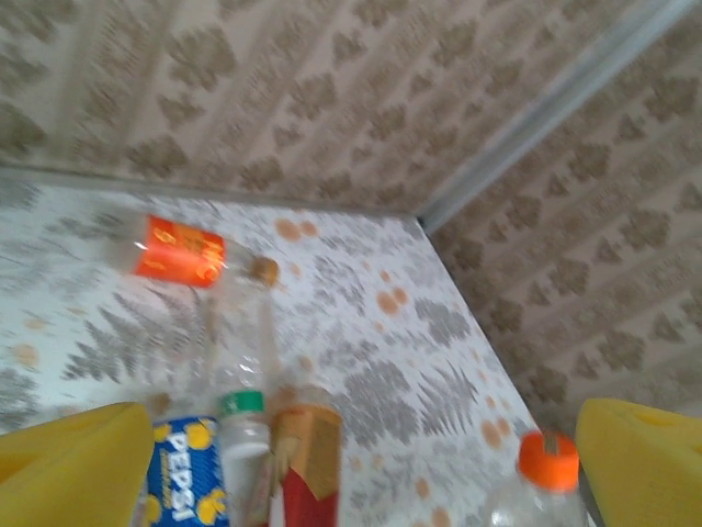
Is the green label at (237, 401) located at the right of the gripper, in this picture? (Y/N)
N
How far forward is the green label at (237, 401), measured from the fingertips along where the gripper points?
Around 20.2 cm forward.
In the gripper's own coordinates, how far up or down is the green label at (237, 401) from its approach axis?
Go 18.8 cm down.
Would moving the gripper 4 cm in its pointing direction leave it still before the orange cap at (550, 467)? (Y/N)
Y
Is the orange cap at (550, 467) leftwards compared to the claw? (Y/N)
N
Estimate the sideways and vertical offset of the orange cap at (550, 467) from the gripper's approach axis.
Move the gripper 10.1 cm right and 12.1 cm down.
